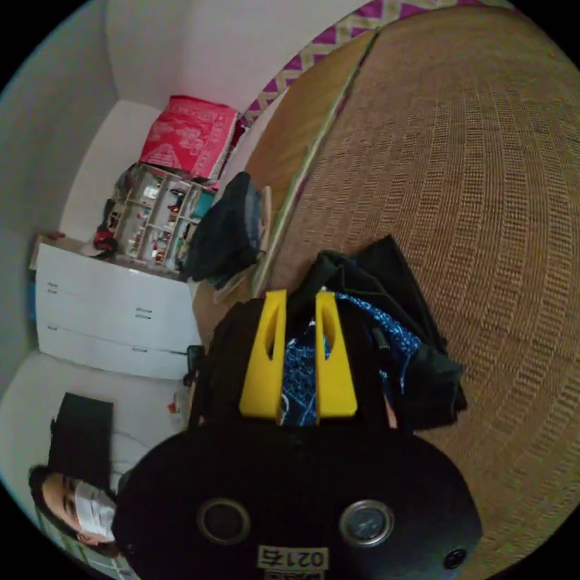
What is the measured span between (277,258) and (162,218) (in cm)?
292.5

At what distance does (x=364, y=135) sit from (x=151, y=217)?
313.8 cm

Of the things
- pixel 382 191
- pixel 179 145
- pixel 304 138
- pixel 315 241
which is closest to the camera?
pixel 382 191

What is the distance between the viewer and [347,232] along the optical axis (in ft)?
1.112

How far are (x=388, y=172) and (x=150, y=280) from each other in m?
2.736

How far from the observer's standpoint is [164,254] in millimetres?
2661

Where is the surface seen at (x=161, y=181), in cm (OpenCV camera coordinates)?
(-192.8, -158.9, 238.4)

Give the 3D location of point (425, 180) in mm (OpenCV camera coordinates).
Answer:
(198, -163, 227)

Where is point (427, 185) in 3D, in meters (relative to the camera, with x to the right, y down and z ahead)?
(0.197, -0.153, 0.224)

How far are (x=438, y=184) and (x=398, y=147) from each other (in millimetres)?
128

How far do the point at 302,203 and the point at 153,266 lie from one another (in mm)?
2859

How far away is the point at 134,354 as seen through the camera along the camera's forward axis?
7.517 ft

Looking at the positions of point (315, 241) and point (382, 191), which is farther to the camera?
point (315, 241)

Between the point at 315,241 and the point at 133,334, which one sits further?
the point at 133,334

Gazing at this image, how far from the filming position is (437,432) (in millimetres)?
148

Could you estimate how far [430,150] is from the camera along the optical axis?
222mm

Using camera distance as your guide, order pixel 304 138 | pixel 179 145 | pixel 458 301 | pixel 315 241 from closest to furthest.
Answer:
1. pixel 458 301
2. pixel 315 241
3. pixel 304 138
4. pixel 179 145

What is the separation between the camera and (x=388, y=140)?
0.296m

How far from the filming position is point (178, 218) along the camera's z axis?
257.5cm

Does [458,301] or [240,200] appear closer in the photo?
[458,301]

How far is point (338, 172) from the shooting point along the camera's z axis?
40.2 cm

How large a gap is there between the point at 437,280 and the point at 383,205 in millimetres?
155

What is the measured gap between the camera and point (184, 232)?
274.7cm
